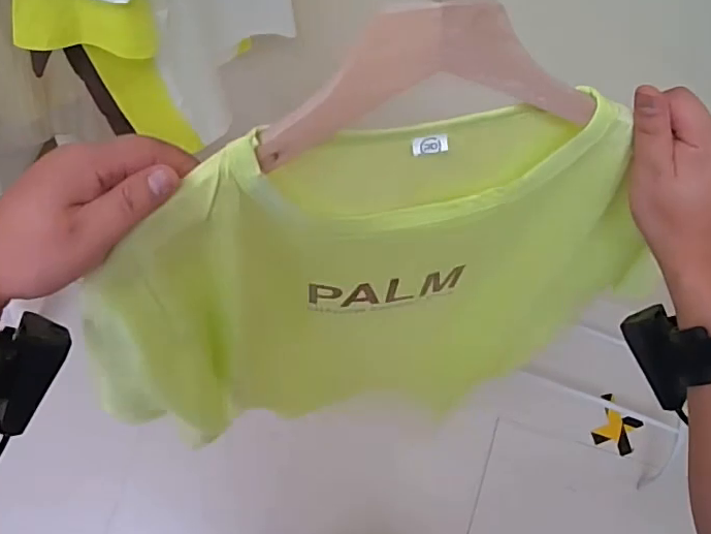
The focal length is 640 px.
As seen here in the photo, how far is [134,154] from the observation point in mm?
310

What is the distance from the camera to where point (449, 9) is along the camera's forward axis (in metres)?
0.264

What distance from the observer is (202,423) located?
17.99 inches

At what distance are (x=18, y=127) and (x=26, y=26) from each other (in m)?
0.508

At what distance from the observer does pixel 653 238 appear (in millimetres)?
354

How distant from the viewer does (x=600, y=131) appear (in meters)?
0.328

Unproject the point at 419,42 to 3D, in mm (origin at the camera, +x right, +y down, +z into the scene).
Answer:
(29, -101, 273)

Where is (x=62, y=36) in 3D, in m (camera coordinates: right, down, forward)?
(-0.315, -0.266, 0.621)

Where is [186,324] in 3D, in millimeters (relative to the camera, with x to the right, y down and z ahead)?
(-108, 35, 395)

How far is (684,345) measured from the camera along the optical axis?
355mm

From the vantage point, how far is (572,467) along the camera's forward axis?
1.433m

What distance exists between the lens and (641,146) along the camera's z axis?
327 mm

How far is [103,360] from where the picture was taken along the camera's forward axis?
1.336 ft

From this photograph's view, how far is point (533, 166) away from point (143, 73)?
576 mm
